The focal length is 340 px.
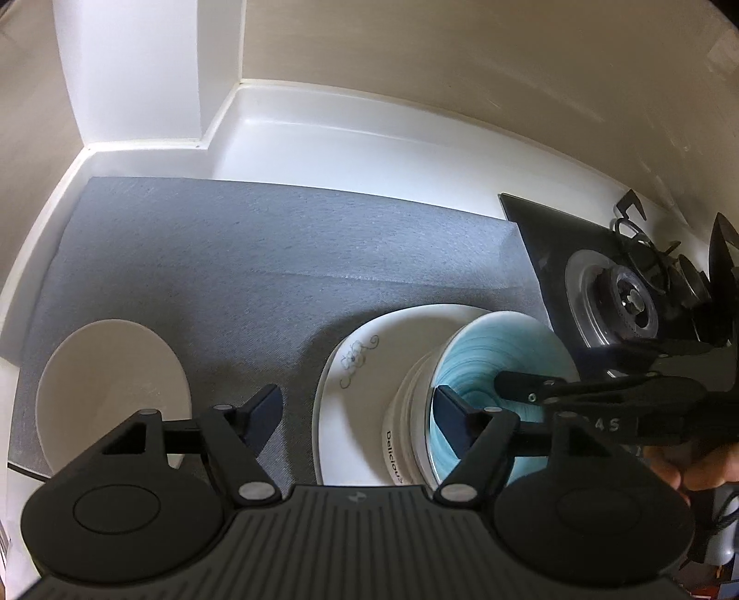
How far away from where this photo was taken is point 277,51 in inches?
12.47

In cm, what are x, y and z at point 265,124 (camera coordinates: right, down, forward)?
(-12.0, -23.7, 38.7)

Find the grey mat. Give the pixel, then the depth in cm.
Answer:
[240,259], 28.6 cm

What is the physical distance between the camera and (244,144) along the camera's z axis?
36.2cm

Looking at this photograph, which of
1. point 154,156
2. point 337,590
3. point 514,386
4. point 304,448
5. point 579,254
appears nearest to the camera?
point 337,590

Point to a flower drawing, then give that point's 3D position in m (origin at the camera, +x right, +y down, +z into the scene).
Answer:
(354, 358), at (-0.004, 0.031, 0.224)

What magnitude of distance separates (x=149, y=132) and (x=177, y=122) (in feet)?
0.105

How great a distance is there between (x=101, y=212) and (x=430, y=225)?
1.097ft

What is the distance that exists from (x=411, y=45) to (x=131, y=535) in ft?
1.504

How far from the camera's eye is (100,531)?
3.9 cm

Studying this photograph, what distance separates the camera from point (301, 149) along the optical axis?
14.84 inches

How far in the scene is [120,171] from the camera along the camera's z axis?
27.4 centimetres

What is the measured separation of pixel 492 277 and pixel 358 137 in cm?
24.5

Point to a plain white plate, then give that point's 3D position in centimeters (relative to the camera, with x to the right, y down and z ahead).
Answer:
(111, 383), at (-15.0, 4.4, 16.8)

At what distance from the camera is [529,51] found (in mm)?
307

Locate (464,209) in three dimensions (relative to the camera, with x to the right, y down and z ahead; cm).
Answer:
(12.4, -12.1, 39.2)

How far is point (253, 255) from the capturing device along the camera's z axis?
11.46 inches

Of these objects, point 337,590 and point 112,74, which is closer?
point 337,590

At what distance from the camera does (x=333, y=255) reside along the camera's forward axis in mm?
310

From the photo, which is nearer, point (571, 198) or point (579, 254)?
point (579, 254)

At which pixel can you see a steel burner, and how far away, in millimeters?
[619,300], 339 millimeters
